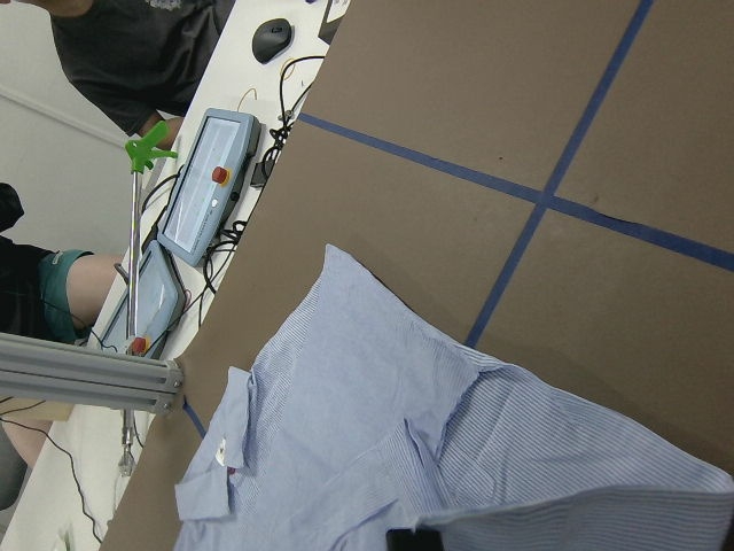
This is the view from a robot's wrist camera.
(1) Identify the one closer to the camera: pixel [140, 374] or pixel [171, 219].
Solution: pixel [140, 374]
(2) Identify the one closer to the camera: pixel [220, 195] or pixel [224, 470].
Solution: pixel [224, 470]
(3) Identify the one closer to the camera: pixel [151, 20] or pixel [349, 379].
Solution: pixel [349, 379]
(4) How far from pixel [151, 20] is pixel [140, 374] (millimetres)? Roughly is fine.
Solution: About 1121mm.
